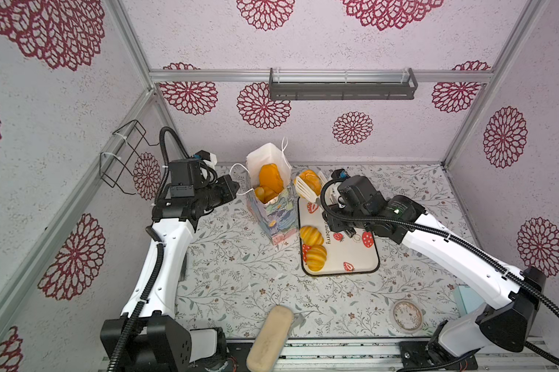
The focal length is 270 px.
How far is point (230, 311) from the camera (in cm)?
84.3
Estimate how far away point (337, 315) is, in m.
0.836
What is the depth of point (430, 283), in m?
0.895
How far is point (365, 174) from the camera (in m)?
1.213
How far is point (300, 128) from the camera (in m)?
1.151
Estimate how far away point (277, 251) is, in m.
0.968
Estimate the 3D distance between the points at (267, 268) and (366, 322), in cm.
35.8
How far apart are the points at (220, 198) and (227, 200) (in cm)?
1.8
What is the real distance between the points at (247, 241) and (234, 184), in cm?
30.7
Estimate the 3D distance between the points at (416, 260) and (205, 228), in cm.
77.5
